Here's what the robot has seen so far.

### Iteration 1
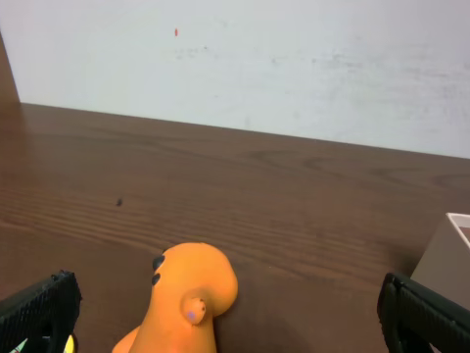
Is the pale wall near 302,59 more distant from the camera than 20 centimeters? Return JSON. {"result": true}
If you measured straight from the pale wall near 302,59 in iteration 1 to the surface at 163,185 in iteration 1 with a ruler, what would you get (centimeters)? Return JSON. {"result_cm": 31.4}

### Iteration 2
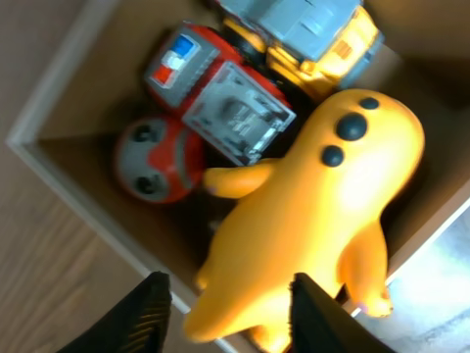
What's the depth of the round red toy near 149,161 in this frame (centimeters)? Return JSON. {"result_cm": 19.0}
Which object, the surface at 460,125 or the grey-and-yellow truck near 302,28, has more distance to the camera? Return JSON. {"result": "surface at 460,125"}
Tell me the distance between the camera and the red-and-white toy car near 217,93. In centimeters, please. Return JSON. {"result_cm": 17.1}
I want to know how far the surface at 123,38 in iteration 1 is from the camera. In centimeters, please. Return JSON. {"result_cm": 55.5}
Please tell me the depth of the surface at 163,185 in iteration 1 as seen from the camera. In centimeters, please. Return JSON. {"result_cm": 43.7}
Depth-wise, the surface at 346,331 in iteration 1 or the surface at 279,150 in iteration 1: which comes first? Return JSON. {"result": "surface at 346,331 in iteration 1"}
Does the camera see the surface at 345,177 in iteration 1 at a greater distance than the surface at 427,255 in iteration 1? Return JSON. {"result": true}
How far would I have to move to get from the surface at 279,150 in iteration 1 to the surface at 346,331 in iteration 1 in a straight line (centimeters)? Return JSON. {"result_cm": 33.4}
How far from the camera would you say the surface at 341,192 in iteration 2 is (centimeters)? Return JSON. {"result_cm": 15.2}
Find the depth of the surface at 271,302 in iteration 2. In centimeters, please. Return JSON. {"result_cm": 14.4}
